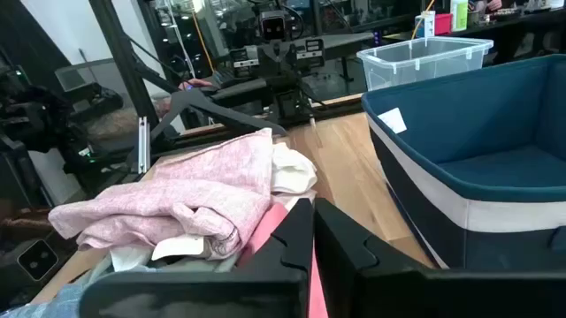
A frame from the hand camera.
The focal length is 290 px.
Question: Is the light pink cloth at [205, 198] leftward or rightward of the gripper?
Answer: left

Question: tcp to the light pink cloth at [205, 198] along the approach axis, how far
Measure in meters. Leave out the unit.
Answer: 0.198

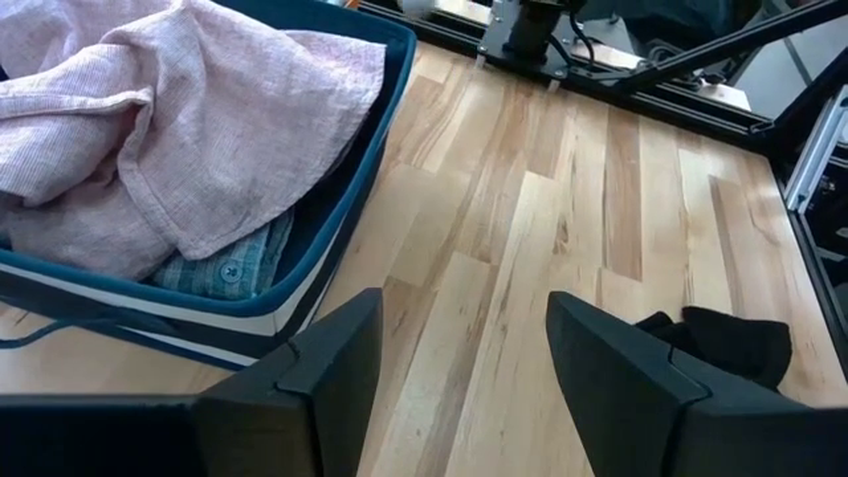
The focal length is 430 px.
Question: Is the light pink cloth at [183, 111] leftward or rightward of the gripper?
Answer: left

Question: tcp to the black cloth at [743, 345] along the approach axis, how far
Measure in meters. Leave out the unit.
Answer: 0.213

